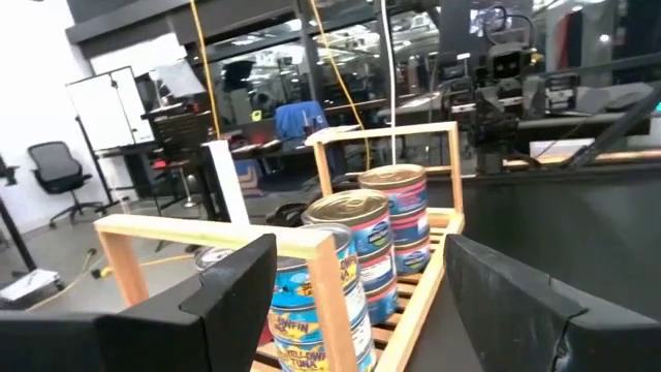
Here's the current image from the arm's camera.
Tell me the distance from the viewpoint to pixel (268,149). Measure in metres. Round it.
2.19 metres
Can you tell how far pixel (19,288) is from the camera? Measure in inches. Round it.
93 inches
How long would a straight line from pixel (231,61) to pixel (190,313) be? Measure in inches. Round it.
158 inches
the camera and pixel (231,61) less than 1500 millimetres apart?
No
